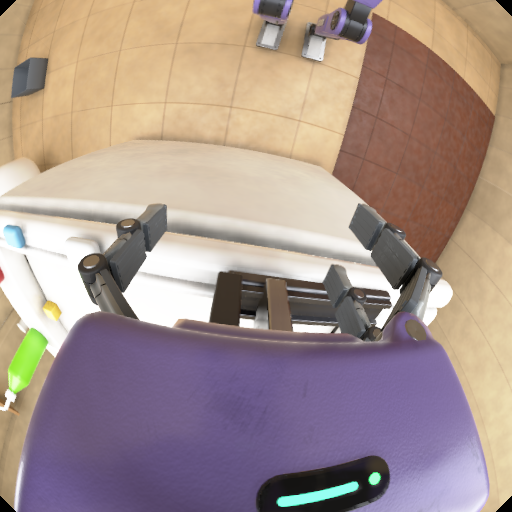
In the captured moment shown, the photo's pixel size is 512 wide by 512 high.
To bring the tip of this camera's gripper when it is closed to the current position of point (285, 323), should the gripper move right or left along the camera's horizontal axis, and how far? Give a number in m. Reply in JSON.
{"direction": "right", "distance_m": 0.022}

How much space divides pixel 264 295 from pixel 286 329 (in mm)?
44

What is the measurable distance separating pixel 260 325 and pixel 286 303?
0.107ft

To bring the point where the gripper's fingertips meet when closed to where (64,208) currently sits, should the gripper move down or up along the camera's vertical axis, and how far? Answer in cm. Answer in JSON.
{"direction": "up", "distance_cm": 6.1}

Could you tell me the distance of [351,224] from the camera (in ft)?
0.453

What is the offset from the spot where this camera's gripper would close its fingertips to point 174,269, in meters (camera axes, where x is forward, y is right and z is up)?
(0.063, -0.086, -0.032)

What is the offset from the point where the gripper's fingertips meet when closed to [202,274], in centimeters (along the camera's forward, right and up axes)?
(6.7, -5.6, -3.7)

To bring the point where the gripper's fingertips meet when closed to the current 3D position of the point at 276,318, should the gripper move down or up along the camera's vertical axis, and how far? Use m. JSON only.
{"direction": "down", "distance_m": 0.066}

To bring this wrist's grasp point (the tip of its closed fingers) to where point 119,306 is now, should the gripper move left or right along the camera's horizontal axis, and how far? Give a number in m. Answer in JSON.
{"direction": "left", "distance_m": 0.049}

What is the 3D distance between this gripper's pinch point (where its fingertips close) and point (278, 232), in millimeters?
142

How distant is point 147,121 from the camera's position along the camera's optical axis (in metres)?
0.794

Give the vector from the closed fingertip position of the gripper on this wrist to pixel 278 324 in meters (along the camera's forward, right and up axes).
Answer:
(0.007, 0.016, -0.069)

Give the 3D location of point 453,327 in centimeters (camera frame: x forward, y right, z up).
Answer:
(100.9, 145.6, -52.7)

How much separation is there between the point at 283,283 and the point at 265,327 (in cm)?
4.8

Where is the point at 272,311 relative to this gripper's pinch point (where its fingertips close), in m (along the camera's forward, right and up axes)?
(0.016, 0.012, -0.061)

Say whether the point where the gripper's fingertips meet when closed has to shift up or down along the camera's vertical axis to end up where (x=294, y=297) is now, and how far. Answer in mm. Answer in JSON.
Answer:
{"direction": "down", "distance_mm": 57}

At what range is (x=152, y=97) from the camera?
2.375 feet

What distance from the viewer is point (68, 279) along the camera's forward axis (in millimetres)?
284

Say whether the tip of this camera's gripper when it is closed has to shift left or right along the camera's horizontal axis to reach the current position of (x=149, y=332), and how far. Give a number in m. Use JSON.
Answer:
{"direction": "left", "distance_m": 0.018}

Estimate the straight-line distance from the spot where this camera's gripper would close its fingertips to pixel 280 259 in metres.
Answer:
0.085
